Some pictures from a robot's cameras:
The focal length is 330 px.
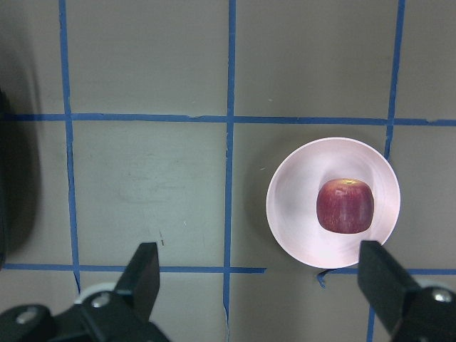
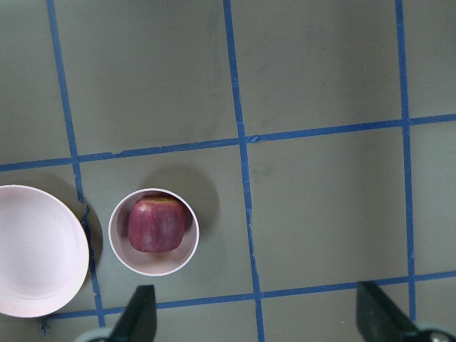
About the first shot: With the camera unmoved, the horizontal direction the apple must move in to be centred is left.
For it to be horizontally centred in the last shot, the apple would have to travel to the right.
